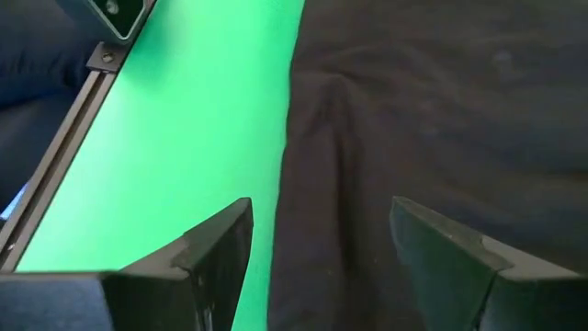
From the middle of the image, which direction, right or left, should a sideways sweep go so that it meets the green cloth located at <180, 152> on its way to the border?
left
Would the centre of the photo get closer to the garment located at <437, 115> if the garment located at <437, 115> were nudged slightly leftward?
yes
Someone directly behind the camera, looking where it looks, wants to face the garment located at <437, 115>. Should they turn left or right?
right
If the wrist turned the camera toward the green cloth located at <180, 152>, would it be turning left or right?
left
